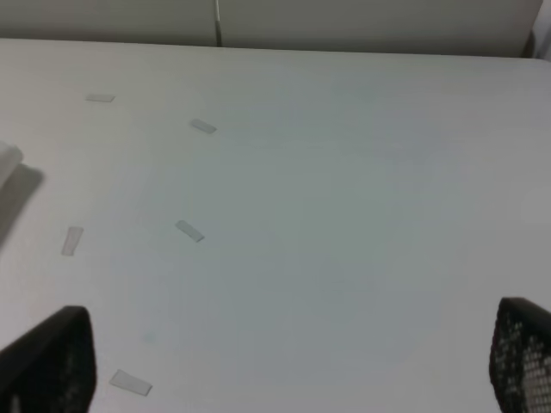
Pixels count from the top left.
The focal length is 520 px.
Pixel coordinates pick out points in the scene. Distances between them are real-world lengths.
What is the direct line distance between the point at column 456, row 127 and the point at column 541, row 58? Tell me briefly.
Just about 23.0 cm.
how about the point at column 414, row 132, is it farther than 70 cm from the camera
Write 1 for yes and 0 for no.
0
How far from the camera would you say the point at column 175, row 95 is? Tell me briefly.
Looks like 57.7 cm.
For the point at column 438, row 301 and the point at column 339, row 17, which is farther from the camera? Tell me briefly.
That would be the point at column 339, row 17.
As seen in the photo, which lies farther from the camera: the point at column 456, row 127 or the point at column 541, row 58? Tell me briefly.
It would be the point at column 541, row 58.
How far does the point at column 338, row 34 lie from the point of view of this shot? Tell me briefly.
I'd say 67.6 cm.
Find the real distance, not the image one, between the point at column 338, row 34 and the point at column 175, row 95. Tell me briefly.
Approximately 23.9 cm.
